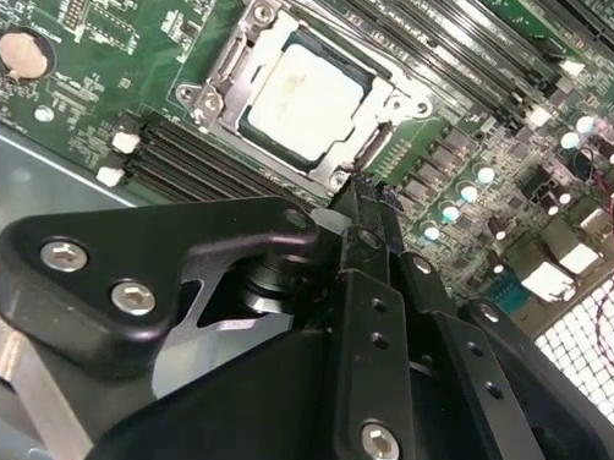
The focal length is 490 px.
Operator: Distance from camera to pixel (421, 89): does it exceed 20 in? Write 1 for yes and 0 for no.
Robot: 0
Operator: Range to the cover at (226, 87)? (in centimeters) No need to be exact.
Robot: The depth is 22 cm.
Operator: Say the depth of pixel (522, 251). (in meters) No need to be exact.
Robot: Pixel (522, 251) sits about 0.25 m away.
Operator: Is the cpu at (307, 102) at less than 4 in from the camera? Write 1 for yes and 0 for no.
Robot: 0
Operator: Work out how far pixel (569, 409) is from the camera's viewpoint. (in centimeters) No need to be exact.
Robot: 9 cm.
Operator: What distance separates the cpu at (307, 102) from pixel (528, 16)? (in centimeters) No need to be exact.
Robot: 10 cm
